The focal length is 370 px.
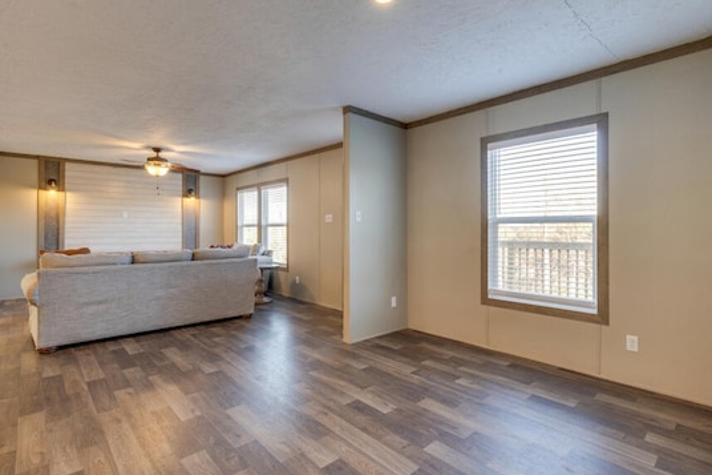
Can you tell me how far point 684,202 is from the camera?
8.71ft

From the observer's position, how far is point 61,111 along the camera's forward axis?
3862mm

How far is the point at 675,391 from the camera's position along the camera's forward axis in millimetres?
2712

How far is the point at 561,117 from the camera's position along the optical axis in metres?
3.20

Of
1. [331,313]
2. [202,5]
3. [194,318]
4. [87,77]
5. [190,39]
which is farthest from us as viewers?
[331,313]

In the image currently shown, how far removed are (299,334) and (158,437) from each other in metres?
2.14

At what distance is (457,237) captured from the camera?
3955 millimetres

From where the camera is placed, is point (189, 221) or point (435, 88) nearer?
point (435, 88)

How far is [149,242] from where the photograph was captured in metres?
7.45

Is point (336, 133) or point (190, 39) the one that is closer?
point (190, 39)

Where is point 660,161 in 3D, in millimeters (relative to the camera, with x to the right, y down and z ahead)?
(2219, -555, 2745)

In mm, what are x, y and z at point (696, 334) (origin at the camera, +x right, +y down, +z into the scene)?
(2343, 665, 2626)

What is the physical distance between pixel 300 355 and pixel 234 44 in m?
2.67

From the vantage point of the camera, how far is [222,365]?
3.23m

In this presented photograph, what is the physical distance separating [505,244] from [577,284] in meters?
0.70

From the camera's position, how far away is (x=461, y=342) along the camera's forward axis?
393 centimetres

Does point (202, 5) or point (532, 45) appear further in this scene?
point (532, 45)

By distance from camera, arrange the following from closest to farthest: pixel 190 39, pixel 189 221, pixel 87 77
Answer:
pixel 190 39 → pixel 87 77 → pixel 189 221

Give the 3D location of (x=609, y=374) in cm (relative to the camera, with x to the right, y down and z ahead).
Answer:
(199, 108, 299)

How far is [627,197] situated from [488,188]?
1140mm

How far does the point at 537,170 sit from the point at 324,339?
270cm

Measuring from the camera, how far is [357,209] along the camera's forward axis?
3970 mm

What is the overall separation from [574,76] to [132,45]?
3441 mm
